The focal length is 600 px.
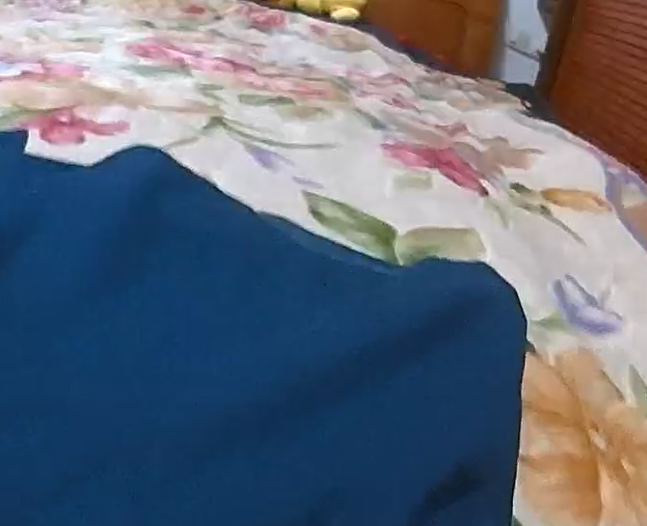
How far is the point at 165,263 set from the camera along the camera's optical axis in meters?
0.236

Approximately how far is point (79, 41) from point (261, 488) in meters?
0.920

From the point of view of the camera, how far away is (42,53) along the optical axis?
745mm

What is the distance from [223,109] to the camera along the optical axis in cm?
61.7

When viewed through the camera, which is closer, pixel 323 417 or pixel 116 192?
pixel 323 417

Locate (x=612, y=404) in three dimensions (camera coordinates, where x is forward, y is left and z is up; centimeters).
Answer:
(32.4, -18.0, -7.2)

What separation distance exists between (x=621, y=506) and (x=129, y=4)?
145.3cm

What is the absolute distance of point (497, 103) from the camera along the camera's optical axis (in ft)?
4.299

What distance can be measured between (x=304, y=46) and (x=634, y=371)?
3.752 feet

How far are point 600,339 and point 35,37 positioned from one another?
35.71 inches

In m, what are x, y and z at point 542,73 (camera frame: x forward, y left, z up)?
(1.570, -0.650, 0.552)

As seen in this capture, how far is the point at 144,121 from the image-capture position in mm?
525

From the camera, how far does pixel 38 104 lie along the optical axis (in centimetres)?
51.7

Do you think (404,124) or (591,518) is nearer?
(591,518)

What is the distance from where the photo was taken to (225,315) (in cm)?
21.2

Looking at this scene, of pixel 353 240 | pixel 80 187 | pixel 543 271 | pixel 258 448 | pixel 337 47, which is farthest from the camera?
pixel 337 47

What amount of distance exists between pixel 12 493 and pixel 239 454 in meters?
0.061

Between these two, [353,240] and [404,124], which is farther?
[404,124]

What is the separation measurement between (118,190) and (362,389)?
157 millimetres

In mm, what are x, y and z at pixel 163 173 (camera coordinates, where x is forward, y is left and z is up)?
(300, 81, 48)

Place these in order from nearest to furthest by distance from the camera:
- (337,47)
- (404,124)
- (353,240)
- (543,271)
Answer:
(353,240) < (543,271) < (404,124) < (337,47)

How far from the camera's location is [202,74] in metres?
0.809

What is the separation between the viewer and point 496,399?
0.209 metres
